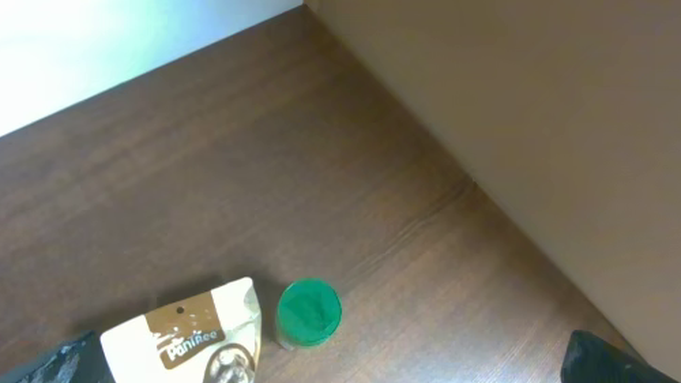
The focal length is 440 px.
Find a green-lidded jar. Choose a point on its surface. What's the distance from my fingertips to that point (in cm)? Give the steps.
Where the fingertips would meet: at (337, 354), depth ≈ 9.5 cm
Green-lidded jar: at (309, 304), depth ≈ 45.2 cm
Forward = object depth - fingertip depth = 45.2 - 9.5 = 35.7 cm
Right of the fingertips ≈ -2.9 cm
Down from the fingertips ≈ 8.0 cm
Straight-line distance = sqrt(forward^2 + right^2 + down^2) = sqrt(35.7^2 + (-2.9)^2 + 8.0^2) = 36.7 cm
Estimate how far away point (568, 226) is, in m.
0.58
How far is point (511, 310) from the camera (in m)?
0.58
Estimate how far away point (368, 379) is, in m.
0.51
